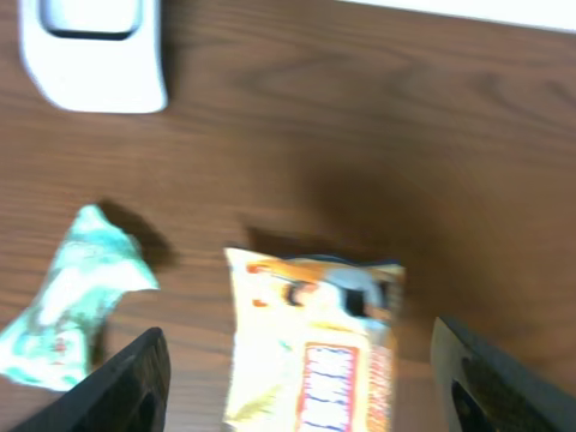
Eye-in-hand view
Relative to the gripper, the printed packet seen at 317,304 is on the right.
Measured from the fingertips, the teal packet seen at 37,353 is 215mm away.
